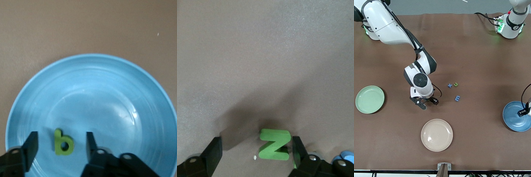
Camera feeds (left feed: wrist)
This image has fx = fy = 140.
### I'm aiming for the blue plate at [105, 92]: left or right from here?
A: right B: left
A: right

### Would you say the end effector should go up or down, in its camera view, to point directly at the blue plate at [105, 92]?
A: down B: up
B: up

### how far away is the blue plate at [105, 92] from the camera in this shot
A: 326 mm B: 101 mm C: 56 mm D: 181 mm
D: 181 mm

